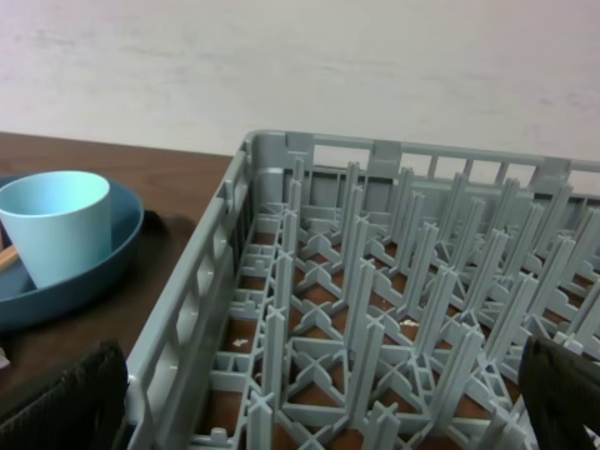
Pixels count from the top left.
- The blue plate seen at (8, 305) - right of the hand or not?
- No
- How much does the wrist need to advance for the fingertips to be even with the blue plate?
- It's 14.2 cm.
